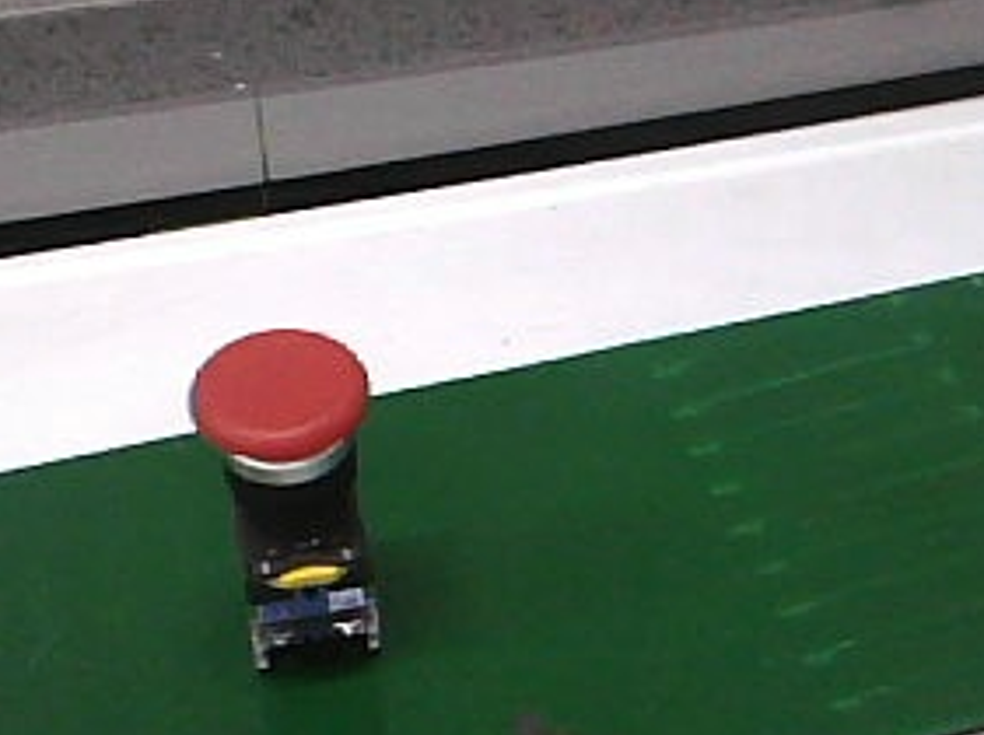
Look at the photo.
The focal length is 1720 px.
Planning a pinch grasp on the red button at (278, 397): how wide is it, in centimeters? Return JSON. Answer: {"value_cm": 3.6}
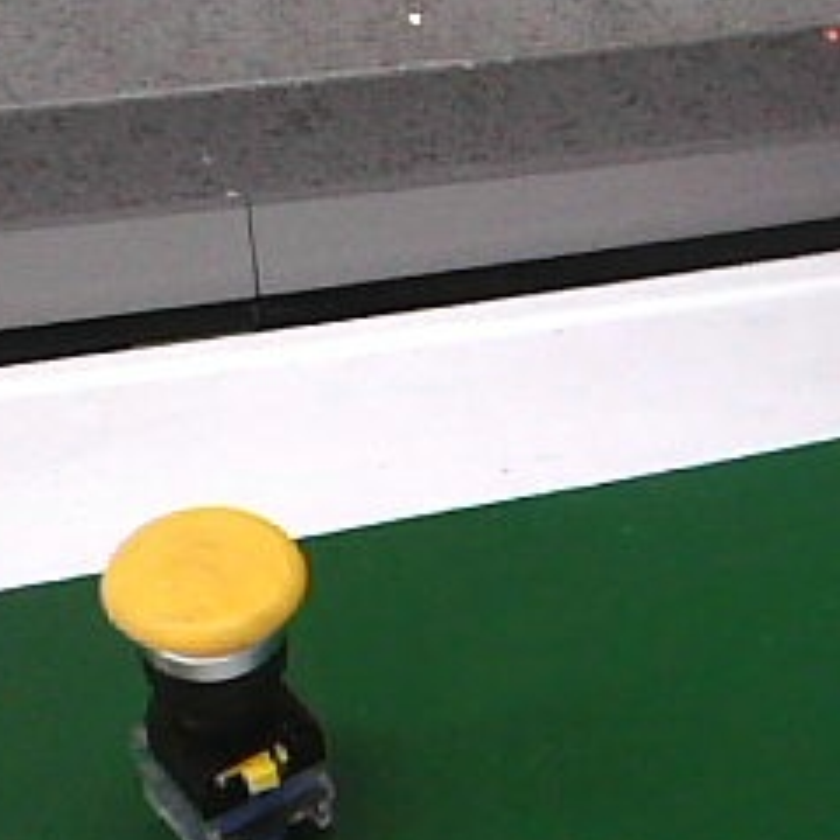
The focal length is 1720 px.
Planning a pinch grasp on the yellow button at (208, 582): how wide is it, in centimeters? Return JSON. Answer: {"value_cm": 3.7}
